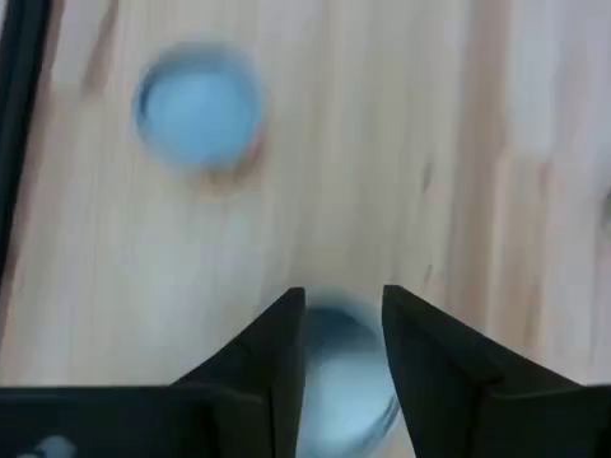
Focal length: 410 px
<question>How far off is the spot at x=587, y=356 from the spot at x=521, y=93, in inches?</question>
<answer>8.6 inches</answer>
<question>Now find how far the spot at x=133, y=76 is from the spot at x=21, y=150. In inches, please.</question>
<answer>3.8 inches</answer>
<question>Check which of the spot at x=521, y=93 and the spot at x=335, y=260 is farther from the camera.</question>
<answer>the spot at x=521, y=93</answer>
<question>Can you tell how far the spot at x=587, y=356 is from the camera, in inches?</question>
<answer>12.7 inches</answer>
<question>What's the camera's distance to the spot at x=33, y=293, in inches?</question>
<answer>11.4 inches</answer>
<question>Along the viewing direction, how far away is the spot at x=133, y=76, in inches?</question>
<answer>12.1 inches</answer>
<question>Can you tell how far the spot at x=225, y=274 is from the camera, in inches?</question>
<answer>10.8 inches</answer>
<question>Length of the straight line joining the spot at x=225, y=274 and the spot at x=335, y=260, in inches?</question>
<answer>2.9 inches</answer>
